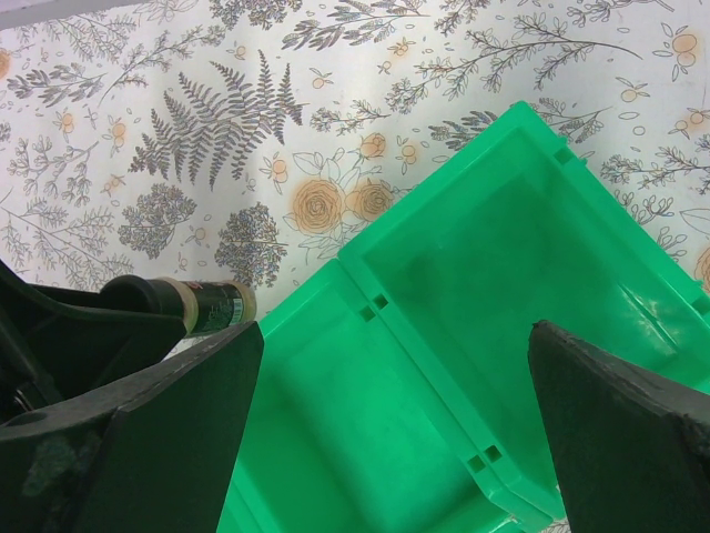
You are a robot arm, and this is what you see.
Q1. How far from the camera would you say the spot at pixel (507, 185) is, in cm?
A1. 30

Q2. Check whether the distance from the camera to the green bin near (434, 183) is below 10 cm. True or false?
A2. False.

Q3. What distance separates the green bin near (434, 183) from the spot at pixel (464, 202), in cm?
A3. 4

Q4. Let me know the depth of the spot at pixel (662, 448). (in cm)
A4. 7

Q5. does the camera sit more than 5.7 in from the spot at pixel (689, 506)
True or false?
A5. False.

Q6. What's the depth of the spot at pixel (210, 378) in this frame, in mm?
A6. 114

